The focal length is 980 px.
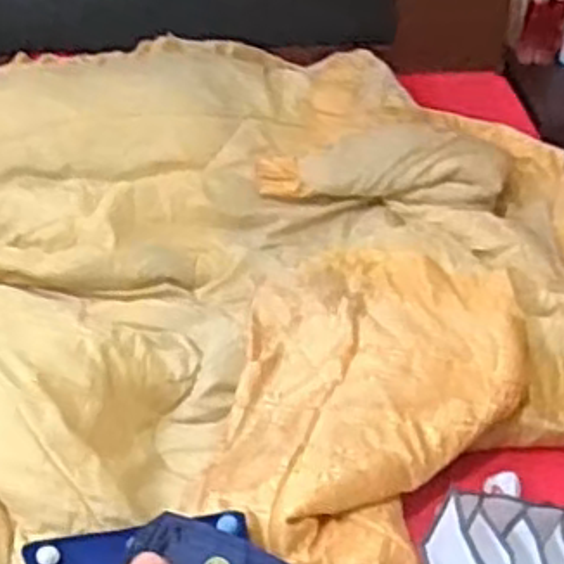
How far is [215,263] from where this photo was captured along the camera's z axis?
174.5 cm

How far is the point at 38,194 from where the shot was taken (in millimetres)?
1783

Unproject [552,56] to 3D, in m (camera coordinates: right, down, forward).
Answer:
(0.651, -0.536, 2.546)

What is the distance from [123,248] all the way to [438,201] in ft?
1.996

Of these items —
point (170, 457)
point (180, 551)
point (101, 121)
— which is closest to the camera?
point (180, 551)

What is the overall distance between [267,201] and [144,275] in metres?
0.341

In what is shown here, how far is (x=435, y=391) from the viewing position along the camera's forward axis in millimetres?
1414

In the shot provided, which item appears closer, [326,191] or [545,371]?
[545,371]

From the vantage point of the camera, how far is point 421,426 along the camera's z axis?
139.1cm

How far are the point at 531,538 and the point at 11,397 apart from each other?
2.315 feet

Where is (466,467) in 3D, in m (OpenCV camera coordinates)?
(0.279, 0.283, 1.486)

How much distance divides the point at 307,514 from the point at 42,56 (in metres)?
1.332

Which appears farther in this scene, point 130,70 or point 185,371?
point 130,70

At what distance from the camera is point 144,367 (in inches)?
57.90

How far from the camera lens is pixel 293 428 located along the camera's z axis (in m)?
1.391

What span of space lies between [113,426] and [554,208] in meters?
1.001

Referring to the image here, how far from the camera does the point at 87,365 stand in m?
1.394

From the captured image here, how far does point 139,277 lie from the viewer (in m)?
1.724

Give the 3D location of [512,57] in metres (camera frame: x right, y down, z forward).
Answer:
(0.555, -0.534, 2.541)

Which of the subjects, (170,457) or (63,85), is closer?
(170,457)

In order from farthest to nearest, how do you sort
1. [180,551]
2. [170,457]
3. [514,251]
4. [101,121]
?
[101,121]
[514,251]
[170,457]
[180,551]

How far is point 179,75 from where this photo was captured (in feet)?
7.151

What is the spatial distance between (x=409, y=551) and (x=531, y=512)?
16.6 cm
